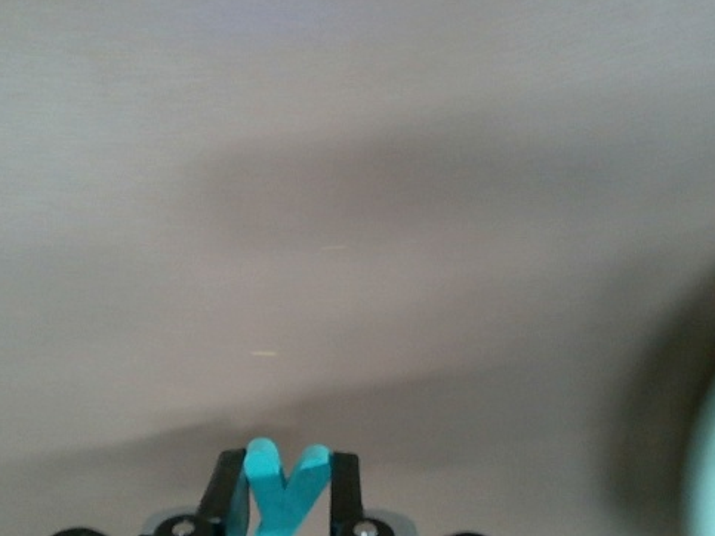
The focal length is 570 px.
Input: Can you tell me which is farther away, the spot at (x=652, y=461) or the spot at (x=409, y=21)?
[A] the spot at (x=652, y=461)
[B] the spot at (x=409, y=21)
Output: A
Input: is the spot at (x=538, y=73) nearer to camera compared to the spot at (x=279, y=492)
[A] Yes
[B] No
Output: B
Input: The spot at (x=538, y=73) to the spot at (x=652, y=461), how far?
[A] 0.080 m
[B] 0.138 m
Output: B
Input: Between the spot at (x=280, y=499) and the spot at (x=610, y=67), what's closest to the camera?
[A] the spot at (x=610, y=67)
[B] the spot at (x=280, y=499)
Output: B
